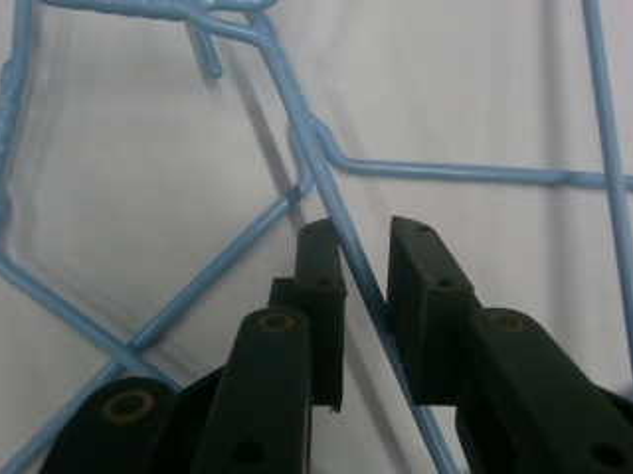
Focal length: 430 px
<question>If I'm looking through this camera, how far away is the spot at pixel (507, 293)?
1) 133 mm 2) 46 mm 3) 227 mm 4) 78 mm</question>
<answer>1) 133 mm</answer>
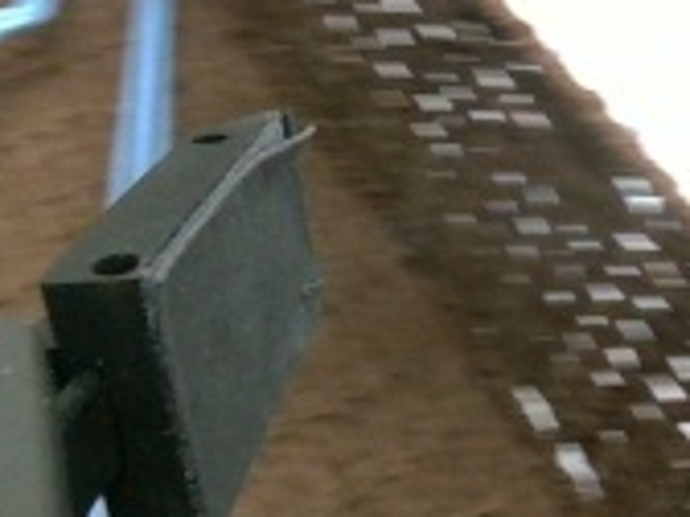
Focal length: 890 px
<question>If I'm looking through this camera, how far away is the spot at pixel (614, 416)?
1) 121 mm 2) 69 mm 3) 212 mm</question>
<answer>3) 212 mm</answer>
